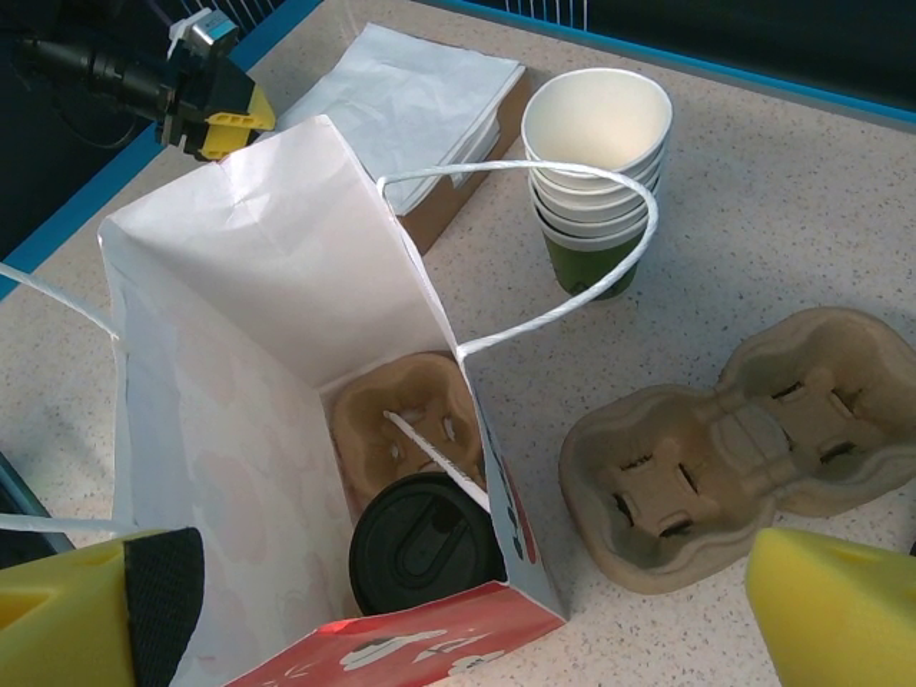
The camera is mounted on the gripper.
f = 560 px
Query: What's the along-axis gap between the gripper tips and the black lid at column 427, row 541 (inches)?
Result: 5.8 in
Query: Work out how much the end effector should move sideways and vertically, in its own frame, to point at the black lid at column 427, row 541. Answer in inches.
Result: 0.8 in to the left; 5.7 in down
